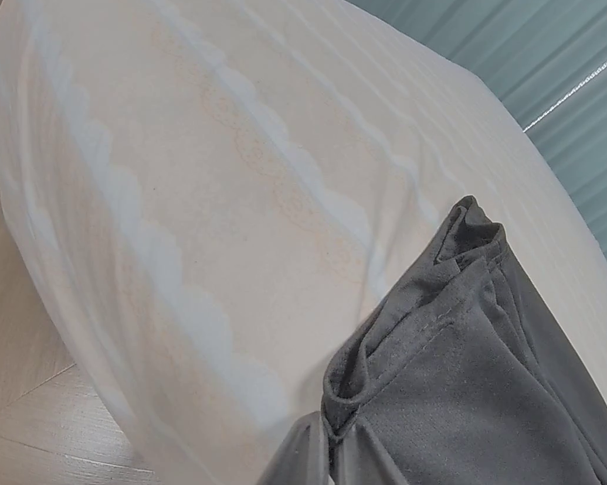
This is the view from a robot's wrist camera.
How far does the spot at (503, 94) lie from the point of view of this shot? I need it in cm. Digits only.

131.6

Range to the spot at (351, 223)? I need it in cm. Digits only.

13.7

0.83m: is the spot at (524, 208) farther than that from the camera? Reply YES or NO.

NO.

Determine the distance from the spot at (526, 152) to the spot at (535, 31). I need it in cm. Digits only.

105.5

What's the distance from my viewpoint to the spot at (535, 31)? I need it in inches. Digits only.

43.1

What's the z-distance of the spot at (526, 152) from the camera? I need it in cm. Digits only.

70.6

